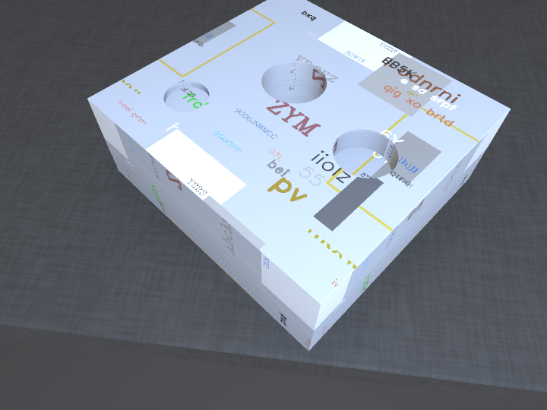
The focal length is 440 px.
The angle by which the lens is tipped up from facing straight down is 35 degrees.
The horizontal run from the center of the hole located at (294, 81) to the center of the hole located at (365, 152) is 2.8 inches.
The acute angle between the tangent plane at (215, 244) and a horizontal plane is 90 degrees.
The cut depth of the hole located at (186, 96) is 0.2 inches.
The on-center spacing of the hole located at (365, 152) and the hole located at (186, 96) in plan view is 4.5 inches.
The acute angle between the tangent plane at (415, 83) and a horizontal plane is 0 degrees.
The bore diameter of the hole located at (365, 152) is 1.4 inches.
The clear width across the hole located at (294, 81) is 1.6 inches.
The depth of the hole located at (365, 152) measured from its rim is 0.6 inches.
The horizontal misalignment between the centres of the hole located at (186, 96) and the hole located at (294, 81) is 2.7 inches.
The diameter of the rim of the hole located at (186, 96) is 1.1 inches.
